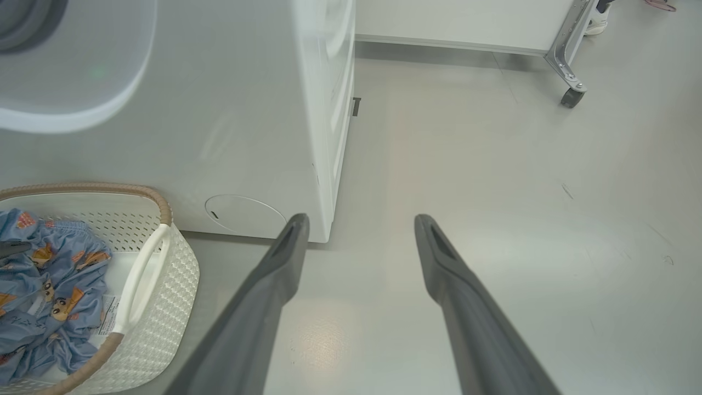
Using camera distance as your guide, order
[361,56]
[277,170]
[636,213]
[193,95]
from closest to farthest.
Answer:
[193,95] < [277,170] < [636,213] < [361,56]

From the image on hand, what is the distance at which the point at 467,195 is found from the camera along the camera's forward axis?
1.669ft

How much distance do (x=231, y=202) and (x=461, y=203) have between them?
15.25 inches

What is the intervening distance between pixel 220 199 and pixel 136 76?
5.91 inches

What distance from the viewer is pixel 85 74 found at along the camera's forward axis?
0.751ft

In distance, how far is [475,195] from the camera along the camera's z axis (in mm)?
509

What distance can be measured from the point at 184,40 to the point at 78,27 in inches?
3.98

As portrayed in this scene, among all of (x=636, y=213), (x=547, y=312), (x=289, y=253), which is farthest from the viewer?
(x=636, y=213)

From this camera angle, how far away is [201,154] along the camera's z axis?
0.27 m

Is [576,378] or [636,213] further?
[636,213]

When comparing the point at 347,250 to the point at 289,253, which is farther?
the point at 347,250

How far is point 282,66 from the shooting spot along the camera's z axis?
0.20m

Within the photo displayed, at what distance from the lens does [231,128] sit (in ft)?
0.80

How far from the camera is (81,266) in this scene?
0.36 m

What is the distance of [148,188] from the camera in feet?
1.02

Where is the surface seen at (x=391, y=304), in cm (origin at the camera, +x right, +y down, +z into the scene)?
(5.7, 12.2, 37.9)

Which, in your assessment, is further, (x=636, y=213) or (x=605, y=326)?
(x=636, y=213)

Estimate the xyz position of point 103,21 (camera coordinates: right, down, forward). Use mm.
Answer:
(-189, -151, 194)

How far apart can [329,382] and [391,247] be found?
0.21m

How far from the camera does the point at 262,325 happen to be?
0.07 meters

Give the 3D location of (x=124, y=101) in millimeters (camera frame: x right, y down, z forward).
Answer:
(-199, -103, 229)

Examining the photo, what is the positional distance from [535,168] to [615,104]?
44.3 cm

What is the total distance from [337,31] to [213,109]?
0.696 ft
